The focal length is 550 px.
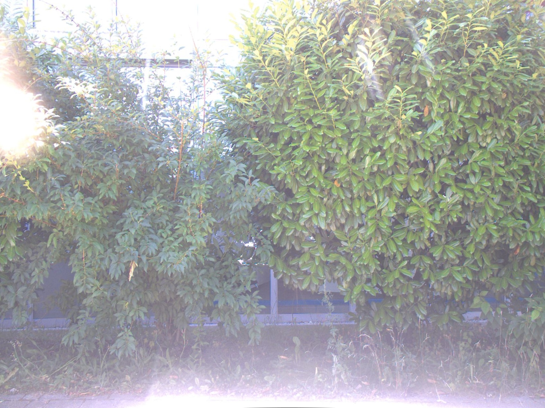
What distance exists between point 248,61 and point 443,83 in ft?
5.47

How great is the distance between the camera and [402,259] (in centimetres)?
448

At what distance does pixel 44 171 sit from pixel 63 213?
0.94ft

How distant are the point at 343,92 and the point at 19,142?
227cm

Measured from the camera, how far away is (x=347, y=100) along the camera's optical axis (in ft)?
13.6

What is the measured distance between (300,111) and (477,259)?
73.0 inches

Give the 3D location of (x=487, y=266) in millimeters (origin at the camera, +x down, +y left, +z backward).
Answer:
(499, -1806, -4567)

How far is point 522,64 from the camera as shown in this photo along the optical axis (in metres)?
4.05

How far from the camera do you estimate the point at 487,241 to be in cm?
429

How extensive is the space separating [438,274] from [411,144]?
1.09 meters

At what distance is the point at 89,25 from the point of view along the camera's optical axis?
15.6ft

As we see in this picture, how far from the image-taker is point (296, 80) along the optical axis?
4208 millimetres

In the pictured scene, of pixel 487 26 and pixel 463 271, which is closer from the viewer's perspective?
pixel 487 26

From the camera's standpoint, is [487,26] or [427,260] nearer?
[487,26]

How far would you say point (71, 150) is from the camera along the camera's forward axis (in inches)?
149

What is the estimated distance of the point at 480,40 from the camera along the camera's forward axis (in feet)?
13.7

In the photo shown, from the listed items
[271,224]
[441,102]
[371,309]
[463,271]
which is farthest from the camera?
[371,309]

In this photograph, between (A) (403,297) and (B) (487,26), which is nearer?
(B) (487,26)

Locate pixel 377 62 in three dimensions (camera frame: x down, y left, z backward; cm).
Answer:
(-100, -78, -405)

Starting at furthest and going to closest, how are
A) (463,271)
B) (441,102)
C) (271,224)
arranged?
(271,224), (463,271), (441,102)

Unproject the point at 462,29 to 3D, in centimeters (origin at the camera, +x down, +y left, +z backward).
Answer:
(-123, -140, -400)

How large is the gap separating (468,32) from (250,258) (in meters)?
2.49

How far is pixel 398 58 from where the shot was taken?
4.17 m
